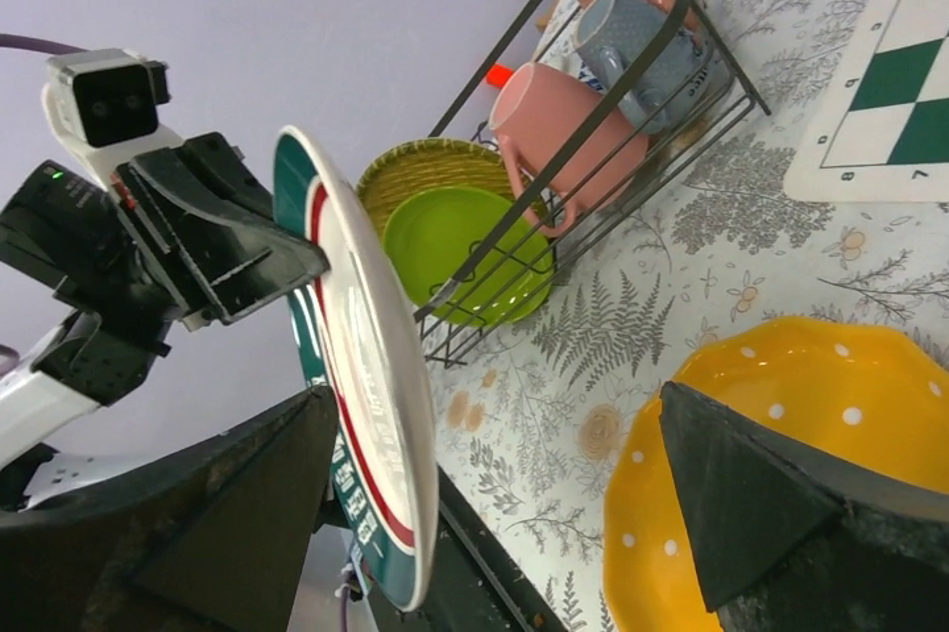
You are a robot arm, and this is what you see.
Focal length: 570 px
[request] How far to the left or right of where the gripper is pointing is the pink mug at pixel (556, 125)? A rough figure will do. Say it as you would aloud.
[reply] Right: forty millimetres.
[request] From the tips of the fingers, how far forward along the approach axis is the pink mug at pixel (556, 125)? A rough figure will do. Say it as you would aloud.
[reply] Two hundred eighty-seven millimetres.
